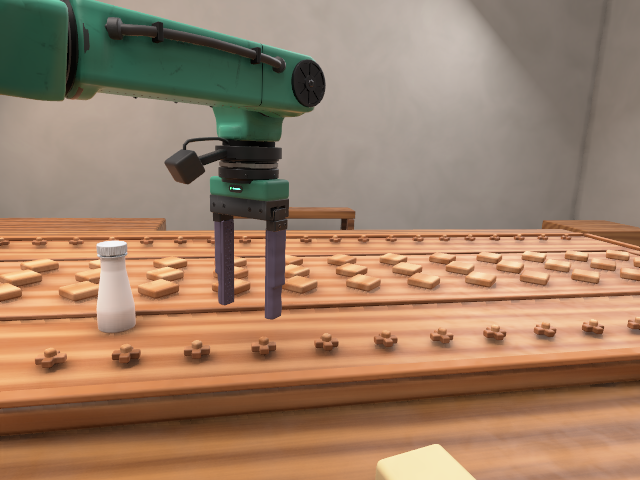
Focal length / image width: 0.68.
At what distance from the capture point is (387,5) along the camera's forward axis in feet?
9.401

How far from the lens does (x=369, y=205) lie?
10.265 feet

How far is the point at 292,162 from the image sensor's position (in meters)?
2.956

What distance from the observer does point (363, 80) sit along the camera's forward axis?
2.936m

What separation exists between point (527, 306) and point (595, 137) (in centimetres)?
321.8

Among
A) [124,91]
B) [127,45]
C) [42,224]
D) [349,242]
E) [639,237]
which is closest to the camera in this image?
[127,45]

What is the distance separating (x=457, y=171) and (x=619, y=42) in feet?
4.587

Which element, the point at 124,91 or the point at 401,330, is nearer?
the point at 124,91

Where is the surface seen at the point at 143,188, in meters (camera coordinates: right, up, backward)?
(-1.121, 0.327, -2.803)

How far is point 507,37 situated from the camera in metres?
3.072

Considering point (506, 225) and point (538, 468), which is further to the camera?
point (506, 225)

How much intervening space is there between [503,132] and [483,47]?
0.608m

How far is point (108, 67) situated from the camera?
27.5 cm

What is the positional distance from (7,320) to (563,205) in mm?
3707

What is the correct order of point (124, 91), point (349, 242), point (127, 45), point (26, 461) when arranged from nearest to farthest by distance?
point (127, 45) → point (124, 91) → point (26, 461) → point (349, 242)

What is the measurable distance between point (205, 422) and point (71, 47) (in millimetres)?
337

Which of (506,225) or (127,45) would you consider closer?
(127,45)

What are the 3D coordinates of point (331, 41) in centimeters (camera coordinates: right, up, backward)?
(7.4, 127.9, -284.3)

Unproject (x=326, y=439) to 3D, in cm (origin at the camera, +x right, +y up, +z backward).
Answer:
(0.6, -18.5, -40.9)

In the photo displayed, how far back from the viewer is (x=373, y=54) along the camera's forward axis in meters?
2.913

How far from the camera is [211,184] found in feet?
1.569

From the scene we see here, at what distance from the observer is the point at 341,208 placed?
281.9 cm

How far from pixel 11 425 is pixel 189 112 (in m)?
2.616
